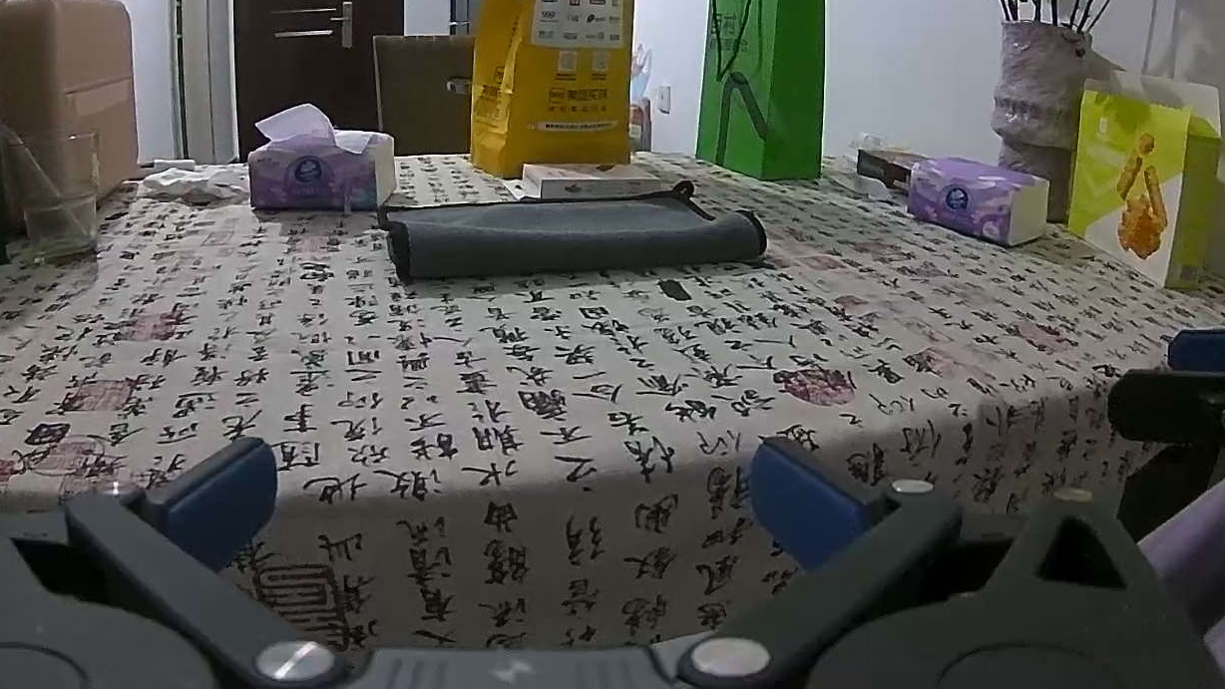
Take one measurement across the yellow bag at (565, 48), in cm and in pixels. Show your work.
Actual size ~ 19.7 cm
Endpoints: (473, 46), (632, 50)
Apparent size = sqrt((632 - 473)**2 + (50 - 46)**2) = 159 px
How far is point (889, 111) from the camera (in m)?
1.22
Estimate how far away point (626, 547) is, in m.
0.30
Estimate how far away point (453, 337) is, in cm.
43.0
